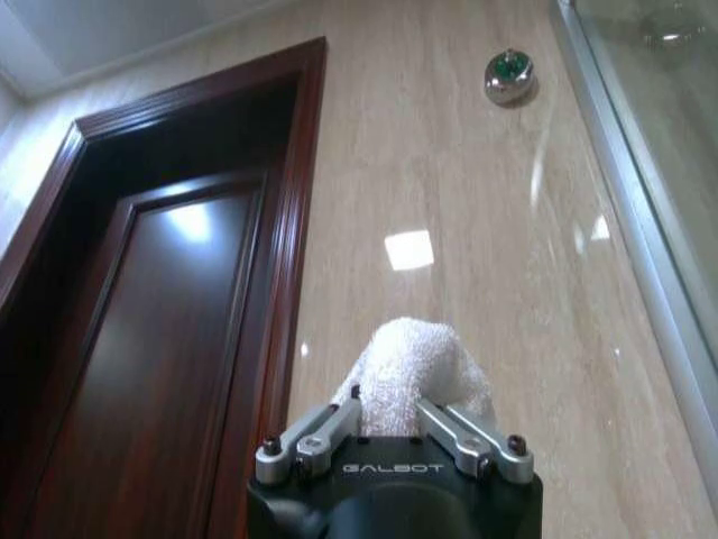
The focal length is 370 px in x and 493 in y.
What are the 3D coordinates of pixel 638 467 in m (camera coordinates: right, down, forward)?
(0.305, 0.158, 0.398)

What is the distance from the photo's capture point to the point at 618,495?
395 mm

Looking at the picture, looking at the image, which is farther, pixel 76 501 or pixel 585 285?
pixel 76 501

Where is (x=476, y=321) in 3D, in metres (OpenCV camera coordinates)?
(0.164, 0.049, 0.523)

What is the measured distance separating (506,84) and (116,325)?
37.02 inches

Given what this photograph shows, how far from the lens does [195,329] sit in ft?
2.584

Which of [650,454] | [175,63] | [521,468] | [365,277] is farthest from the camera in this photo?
[175,63]

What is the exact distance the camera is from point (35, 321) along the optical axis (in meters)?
0.865

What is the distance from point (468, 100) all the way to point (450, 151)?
0.103 m

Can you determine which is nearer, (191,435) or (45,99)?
(191,435)

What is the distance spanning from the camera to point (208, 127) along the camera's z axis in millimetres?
959

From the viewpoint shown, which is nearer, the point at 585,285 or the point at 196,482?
the point at 585,285

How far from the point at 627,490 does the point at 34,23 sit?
1691 mm

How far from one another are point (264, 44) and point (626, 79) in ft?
2.762

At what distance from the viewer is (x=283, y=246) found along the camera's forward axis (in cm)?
66.3

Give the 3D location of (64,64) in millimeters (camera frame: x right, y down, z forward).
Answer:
(-992, -529, 1208)

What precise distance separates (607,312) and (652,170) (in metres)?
0.164

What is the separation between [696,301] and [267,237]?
2.401 feet

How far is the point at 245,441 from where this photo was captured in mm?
650

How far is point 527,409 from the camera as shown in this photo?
0.459m

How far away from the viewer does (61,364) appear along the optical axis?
33.71 inches

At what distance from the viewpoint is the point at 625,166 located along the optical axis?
1.686 ft

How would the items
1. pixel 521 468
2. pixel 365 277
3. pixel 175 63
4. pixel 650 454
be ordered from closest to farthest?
pixel 521 468 < pixel 650 454 < pixel 365 277 < pixel 175 63
